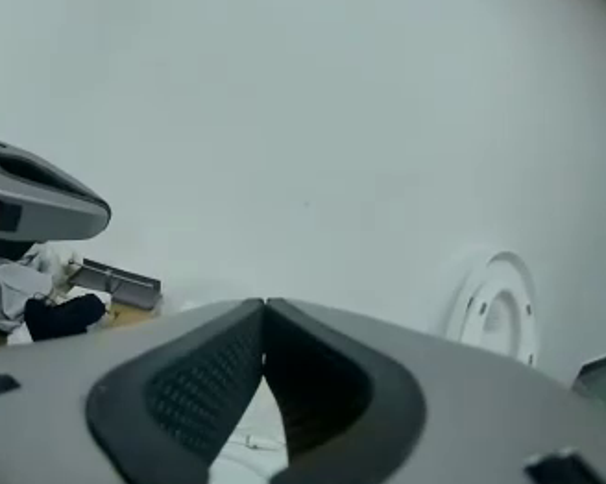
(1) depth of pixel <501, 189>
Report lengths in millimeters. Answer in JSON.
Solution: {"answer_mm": 912}
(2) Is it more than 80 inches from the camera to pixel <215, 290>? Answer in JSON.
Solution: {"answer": false}
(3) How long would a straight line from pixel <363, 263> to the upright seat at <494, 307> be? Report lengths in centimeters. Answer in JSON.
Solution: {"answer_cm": 49}
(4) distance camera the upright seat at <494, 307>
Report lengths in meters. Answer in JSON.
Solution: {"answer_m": 0.91}
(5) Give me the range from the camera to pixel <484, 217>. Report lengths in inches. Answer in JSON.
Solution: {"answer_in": 37}
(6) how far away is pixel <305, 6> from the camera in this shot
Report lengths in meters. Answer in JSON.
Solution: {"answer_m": 0.66}
